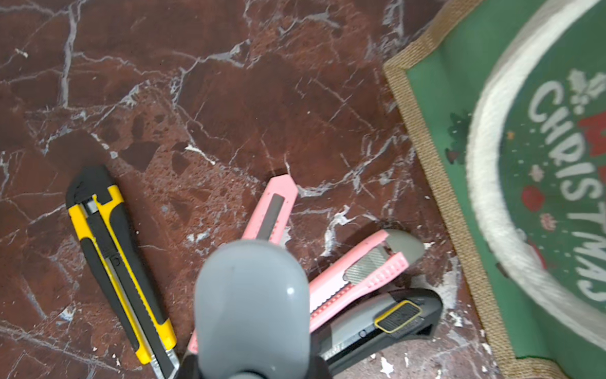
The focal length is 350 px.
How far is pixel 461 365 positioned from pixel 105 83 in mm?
356

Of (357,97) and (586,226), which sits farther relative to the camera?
(357,97)

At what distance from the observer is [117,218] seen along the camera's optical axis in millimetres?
246

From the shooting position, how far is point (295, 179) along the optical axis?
0.282 meters

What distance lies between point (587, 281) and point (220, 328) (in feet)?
0.682

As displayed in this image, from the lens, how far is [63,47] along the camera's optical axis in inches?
10.41

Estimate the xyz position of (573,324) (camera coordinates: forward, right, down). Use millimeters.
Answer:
(151, 106, 50)

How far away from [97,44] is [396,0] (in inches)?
10.10

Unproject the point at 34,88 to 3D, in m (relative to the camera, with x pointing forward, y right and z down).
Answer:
(0.259, -0.221, -0.078)

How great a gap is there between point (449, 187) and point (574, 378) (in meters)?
0.136

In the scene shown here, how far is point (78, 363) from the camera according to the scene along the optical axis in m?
0.248

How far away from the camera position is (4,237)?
0.248 metres

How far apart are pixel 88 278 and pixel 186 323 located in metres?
0.084

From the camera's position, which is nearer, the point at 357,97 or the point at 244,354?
the point at 244,354

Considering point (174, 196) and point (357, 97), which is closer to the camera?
point (174, 196)

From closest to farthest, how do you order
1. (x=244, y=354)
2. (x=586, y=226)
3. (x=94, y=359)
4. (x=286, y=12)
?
1. (x=244, y=354)
2. (x=586, y=226)
3. (x=94, y=359)
4. (x=286, y=12)

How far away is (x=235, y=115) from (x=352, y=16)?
0.425 ft

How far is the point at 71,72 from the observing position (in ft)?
0.866

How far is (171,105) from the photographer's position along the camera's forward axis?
0.273 metres

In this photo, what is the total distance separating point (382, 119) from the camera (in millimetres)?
296

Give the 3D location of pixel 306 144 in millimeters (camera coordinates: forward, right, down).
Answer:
(286, 1, -35)

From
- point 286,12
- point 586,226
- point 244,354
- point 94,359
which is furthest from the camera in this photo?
point 286,12

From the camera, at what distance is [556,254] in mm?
215
